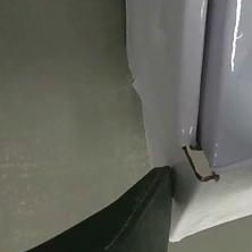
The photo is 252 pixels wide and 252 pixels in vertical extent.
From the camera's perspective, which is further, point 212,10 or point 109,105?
point 109,105

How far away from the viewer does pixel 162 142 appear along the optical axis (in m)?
0.145

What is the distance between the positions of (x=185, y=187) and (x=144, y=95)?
0.038m

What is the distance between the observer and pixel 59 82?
0.584 feet

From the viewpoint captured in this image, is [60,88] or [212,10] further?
[60,88]

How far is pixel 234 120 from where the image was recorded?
119 mm

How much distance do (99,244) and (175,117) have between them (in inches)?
2.01

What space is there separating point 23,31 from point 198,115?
73mm

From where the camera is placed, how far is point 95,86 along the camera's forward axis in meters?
0.183

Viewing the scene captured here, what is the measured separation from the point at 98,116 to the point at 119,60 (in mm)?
27

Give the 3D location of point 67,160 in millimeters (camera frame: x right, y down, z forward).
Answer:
(-24, 15, 203)

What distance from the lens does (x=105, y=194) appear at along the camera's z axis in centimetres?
22.3

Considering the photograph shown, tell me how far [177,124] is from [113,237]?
47mm

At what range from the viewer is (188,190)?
5.33 inches

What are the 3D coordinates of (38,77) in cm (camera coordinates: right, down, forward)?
(-3.1, -1.8, 17.4)

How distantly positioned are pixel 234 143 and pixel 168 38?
0.115ft

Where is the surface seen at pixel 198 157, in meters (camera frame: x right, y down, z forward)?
(0.021, 0.009, 0.128)

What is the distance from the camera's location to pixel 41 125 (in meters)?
0.188

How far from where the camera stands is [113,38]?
172 mm

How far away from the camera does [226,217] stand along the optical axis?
153 millimetres
